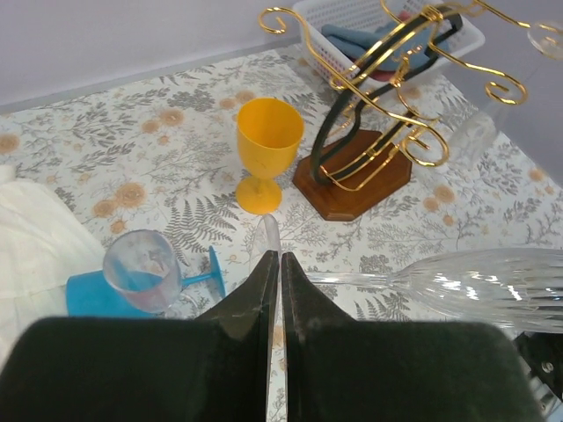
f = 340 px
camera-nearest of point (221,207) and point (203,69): point (221,207)
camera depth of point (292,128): 44.1 cm
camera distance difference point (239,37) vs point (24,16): 22.6 cm
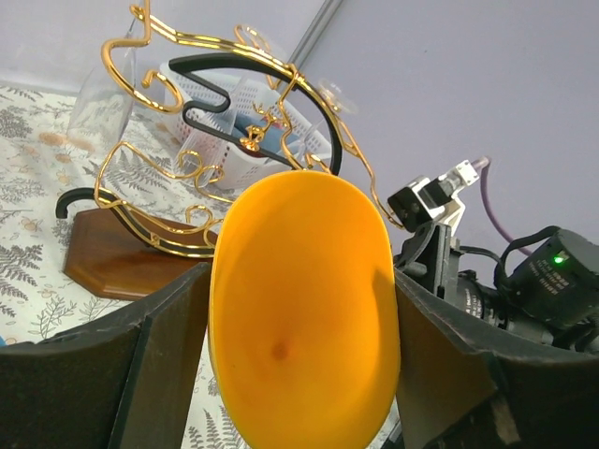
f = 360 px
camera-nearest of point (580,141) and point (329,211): point (329,211)
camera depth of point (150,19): 26.6 cm
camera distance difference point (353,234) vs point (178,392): 2.9 cm
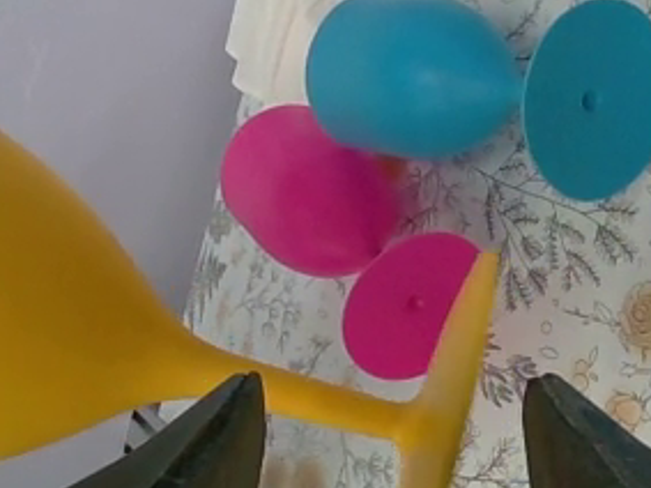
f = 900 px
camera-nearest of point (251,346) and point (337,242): point (337,242)
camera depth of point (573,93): 32.8 cm
